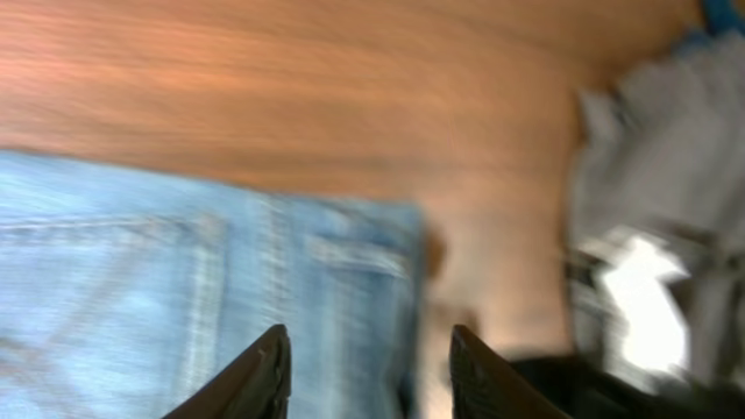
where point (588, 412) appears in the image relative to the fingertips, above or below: Below.
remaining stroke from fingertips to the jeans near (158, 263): 11.8 cm.
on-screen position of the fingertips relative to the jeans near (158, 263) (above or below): Below.
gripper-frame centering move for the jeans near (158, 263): Left: 12.9 cm; down: 5.7 cm.
